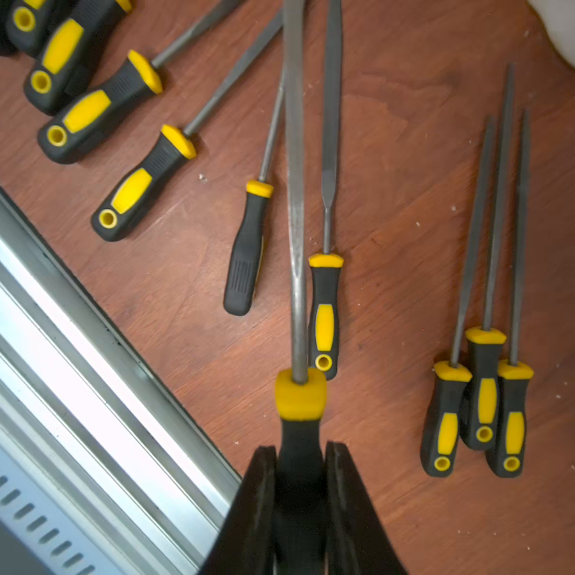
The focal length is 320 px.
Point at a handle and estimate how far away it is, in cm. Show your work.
Position in the image: (98, 110)
Edges: (47, 156), (151, 66)
Span in the image = sqrt((151 - 47)**2 + (156 - 66)**2) = 138 px
Real span ~ 6.0 cm
Distance from the camera = focal length * real span / span in the image = 320 * 6.0 / 138 = 13.9 cm
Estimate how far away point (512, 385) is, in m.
0.167
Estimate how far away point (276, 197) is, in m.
0.159
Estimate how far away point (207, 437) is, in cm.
19.8
